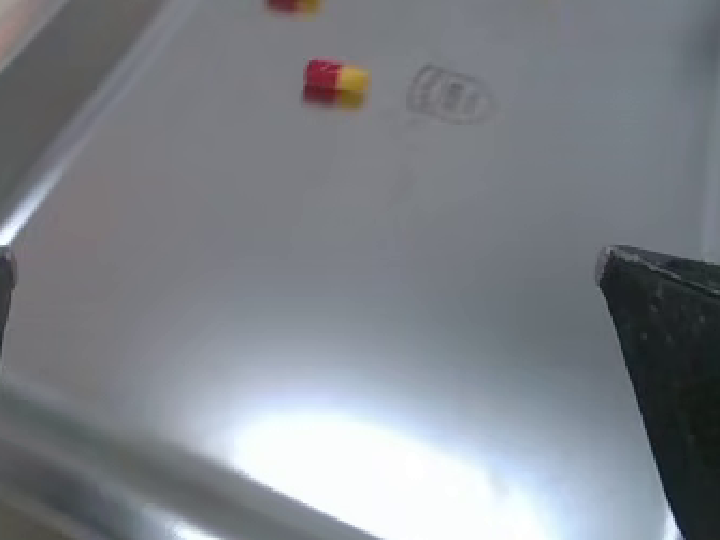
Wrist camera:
(1) Is the point at [437, 405] nearer the camera than the point at [716, 274] is?
Solution: Nope.
(2) Say which is more distant from the camera: the point at [450, 470] or the point at [295, 29].
Solution: point at [295, 29]
(3) Tell me if the point at [317, 24] is farther away than the point at [413, 381].
Solution: Yep.
(4) Looking at this photo, what's the depth of the point at [357, 132]? Measure in cm. Leave out the unit.
Solution: 23.0
(5) In three-dimensional space, how far apart are the point at [413, 381] and the point at [716, 274]? Measure in cm. Leave out the unit.
Solution: 10.3
(6) Can you measure the point at [357, 132] to the point at [437, 405]? Measure in cm. Leave out the unit.
Solution: 8.1
